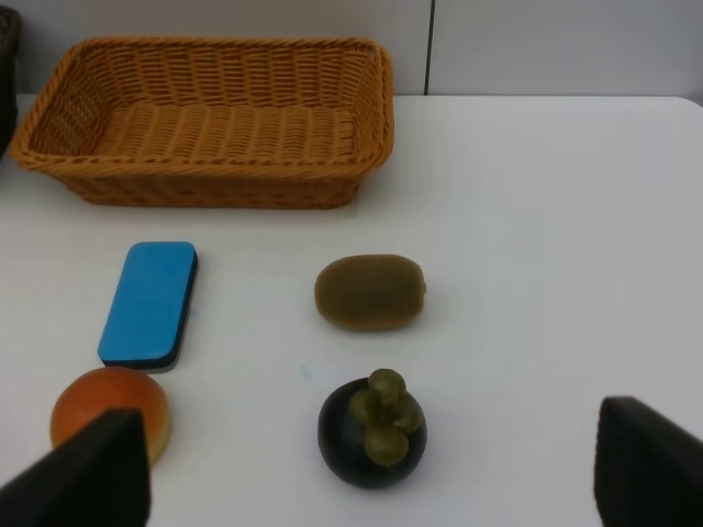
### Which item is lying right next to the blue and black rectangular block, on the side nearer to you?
The round orange-red fruit is next to the block on that side.

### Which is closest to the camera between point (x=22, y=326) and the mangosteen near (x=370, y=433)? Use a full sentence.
Measured from the camera, the closer of point (x=22, y=326) and the mangosteen near (x=370, y=433) is the mangosteen near (x=370, y=433).

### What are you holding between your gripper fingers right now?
Nothing

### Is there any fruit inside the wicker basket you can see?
No, the wicker basket looks empty.

